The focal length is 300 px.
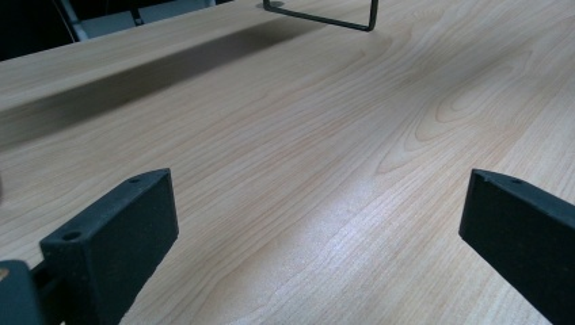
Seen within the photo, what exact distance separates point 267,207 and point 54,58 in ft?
1.027

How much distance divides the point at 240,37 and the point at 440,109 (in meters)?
0.225

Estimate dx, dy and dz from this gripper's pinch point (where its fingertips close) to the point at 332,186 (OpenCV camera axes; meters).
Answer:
(0.012, 0.003, 0.025)

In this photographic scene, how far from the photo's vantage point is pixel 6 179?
156mm

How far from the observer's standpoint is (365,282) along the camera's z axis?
0.333 feet

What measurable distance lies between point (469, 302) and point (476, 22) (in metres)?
0.330

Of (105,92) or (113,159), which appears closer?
(113,159)

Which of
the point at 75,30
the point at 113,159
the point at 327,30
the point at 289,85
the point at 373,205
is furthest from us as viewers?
the point at 75,30

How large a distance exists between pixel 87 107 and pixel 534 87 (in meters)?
0.318

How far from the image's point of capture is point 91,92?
233 mm

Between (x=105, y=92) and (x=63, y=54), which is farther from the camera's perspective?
(x=63, y=54)

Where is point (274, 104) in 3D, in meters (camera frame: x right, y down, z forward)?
(-0.009, -0.040, 0.201)

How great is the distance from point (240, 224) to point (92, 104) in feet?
0.557

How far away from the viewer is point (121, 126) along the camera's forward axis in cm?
19.1

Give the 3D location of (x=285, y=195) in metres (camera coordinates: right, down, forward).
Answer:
(-0.001, 0.015, 0.136)

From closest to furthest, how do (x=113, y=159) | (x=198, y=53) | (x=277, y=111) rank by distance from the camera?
(x=113, y=159) → (x=277, y=111) → (x=198, y=53)

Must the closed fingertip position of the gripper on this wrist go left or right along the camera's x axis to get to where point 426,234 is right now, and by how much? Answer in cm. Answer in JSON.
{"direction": "right", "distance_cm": 4.5}

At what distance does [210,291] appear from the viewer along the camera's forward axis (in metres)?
0.102

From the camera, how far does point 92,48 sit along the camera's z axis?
1.054 ft

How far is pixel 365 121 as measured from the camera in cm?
17.9

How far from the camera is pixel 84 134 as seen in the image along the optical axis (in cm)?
18.6

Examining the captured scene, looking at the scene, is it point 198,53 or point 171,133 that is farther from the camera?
point 198,53

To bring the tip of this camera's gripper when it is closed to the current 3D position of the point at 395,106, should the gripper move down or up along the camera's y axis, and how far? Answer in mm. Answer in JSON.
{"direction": "up", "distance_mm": 44}

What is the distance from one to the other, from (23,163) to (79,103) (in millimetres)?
71

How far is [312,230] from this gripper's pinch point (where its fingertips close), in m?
0.021

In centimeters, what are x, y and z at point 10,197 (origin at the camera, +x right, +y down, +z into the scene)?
(-13.8, 1.7, 14.5)

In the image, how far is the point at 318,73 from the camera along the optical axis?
236 millimetres
